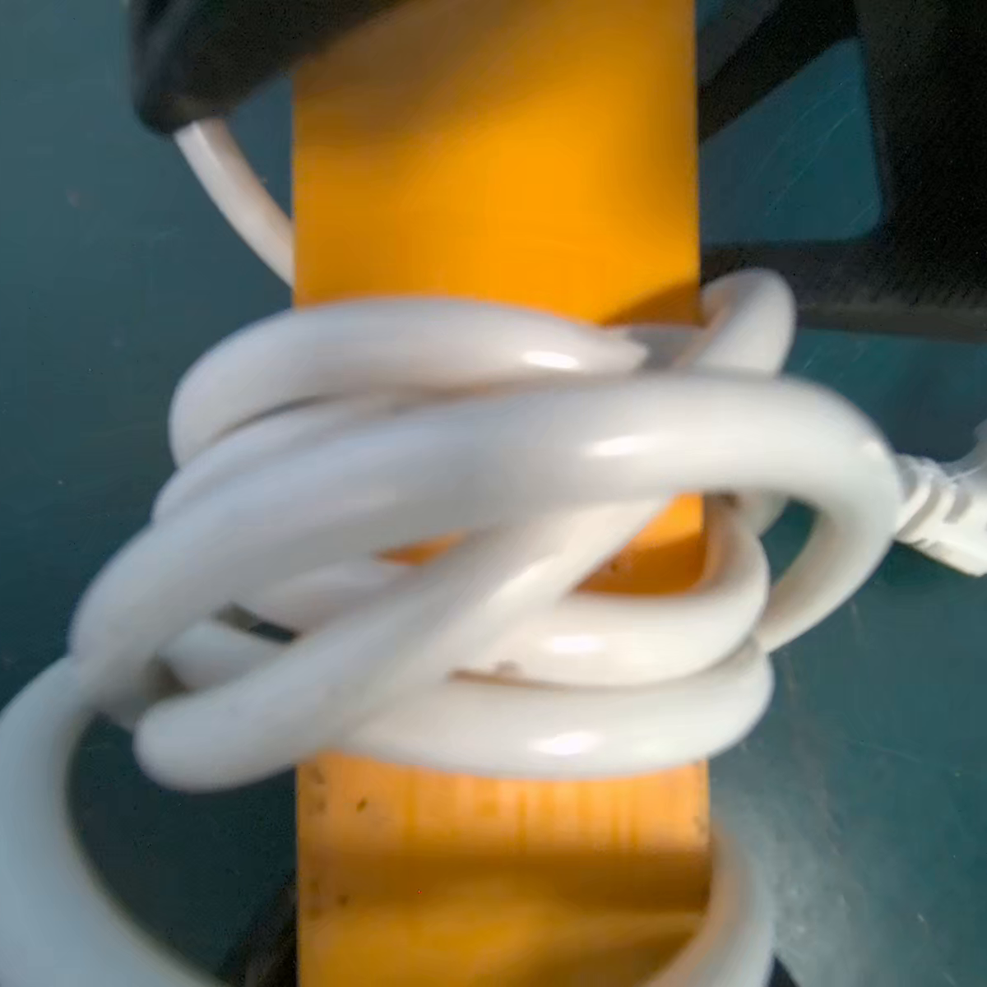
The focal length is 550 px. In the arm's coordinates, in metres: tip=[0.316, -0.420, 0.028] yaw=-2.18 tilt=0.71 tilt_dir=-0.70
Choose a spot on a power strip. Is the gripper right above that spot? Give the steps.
Power strip: at (497, 173)
Where the gripper would land: (490, 845)
Gap right in the picture ≈ -0.002 m
Gap up in the picture ≈ 0.077 m
Picture right, in the arm's axes = (cos(yaw), sin(yaw)) = (cos(-2.18), sin(-2.18)) = (-0.572, -0.820)
Picture up, in the arm's axes = (-sin(yaw), cos(yaw)) = (0.820, -0.572)
Move = gap right * picture right + gap up * picture up = -0.002 * (-0.572, -0.820) + 0.077 * (0.820, -0.572) = (0.064, -0.042) m
New position = tip + move = (0.316, -0.420) + (0.064, -0.042) = (0.380, -0.462) m
Distance to move = sqrt(0.064^2 + (-0.042)^2) = 0.077 m
Lined up (within 0.02 m)? 0.077 >= 0.02, so no
